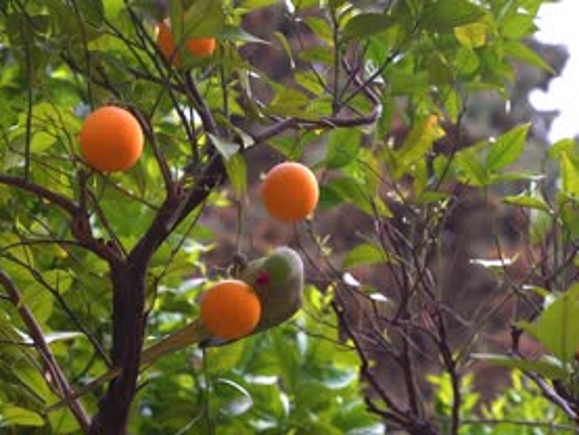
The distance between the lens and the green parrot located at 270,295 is 2.16 meters.
